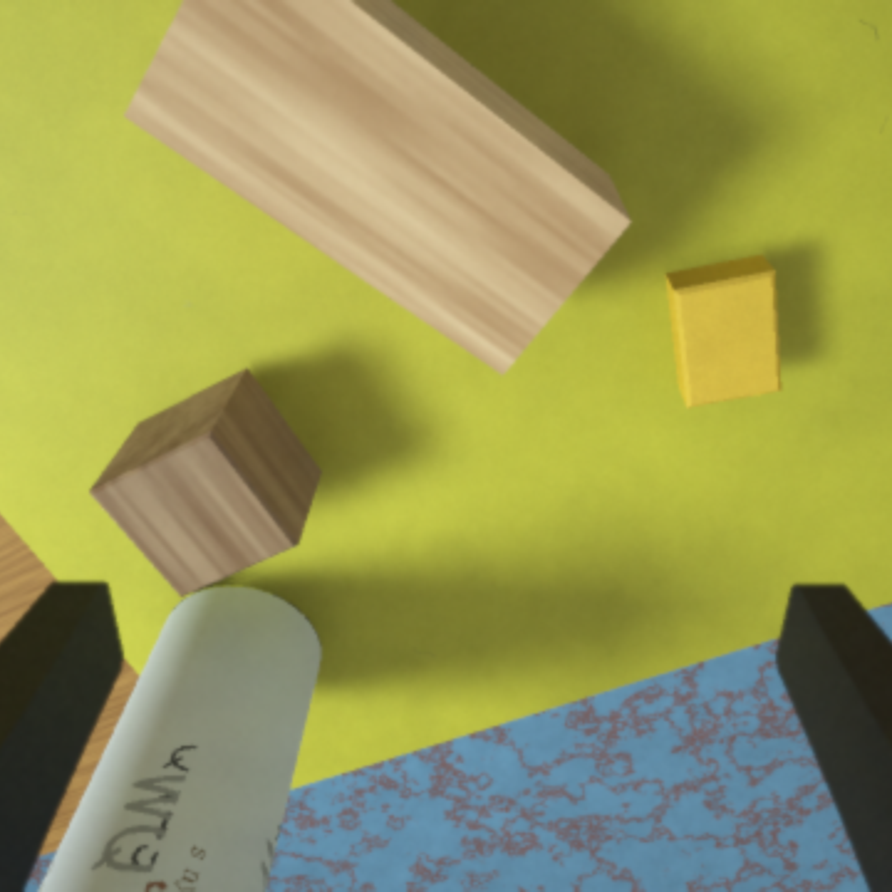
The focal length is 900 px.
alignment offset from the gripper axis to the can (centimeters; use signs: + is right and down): -6.8, +10.4
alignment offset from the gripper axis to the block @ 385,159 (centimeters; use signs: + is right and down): -1.4, -4.1
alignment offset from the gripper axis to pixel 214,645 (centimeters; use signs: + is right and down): -7.3, +10.2
